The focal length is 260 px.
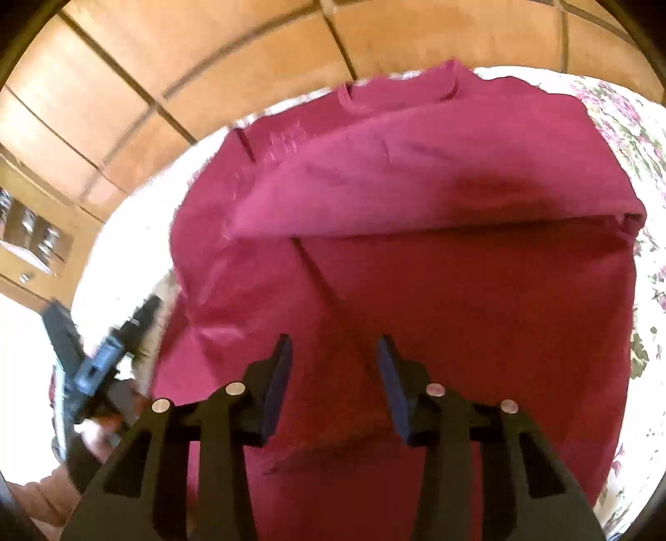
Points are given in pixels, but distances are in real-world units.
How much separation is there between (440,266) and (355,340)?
0.221ft

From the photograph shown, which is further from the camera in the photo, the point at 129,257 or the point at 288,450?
the point at 129,257

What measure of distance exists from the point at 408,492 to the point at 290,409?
87 mm

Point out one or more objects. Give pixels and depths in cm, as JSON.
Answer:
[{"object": "garment", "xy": [416, 233], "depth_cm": 16.0}]

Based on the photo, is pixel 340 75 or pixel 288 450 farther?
pixel 340 75

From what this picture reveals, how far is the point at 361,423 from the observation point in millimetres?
124

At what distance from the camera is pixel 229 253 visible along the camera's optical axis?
214 mm

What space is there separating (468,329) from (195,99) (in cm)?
56.2

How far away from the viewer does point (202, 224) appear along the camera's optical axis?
0.776 feet

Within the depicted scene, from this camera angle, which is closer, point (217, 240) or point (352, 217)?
point (352, 217)

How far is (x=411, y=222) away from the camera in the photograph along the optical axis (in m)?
0.155

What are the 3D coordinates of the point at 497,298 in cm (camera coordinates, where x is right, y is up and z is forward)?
(9.3, -1.1, 12.4)

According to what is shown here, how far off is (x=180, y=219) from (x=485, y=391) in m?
0.318

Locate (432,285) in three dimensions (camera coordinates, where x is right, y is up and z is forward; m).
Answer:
(0.058, -0.003, 0.142)

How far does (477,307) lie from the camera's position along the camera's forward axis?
12.7 cm

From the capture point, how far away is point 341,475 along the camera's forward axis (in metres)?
0.116

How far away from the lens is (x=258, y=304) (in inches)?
7.09

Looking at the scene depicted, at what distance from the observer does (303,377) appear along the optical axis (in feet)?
0.482
